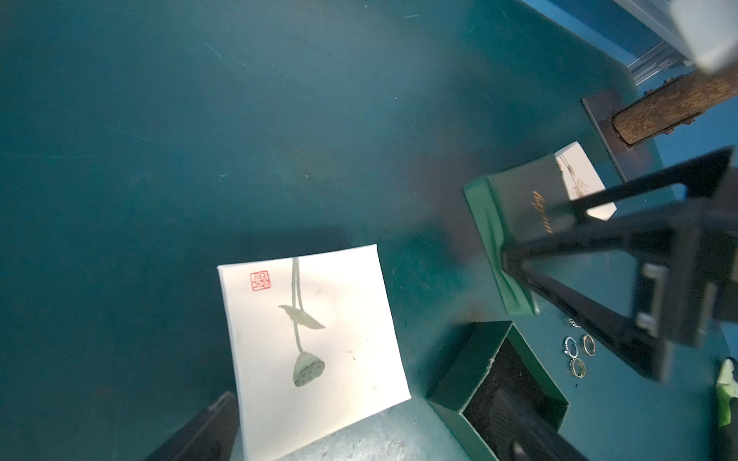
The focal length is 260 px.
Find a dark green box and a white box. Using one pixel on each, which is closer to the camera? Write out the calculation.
Dark green box: at (467, 373), depth ~ 18.2 cm
White box: at (306, 392), depth ~ 12.4 cm
Compare the depths: 12.4 < 18.2
Answer: white box
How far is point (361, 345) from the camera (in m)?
0.14
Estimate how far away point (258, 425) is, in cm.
11.4
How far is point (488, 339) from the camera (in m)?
0.20
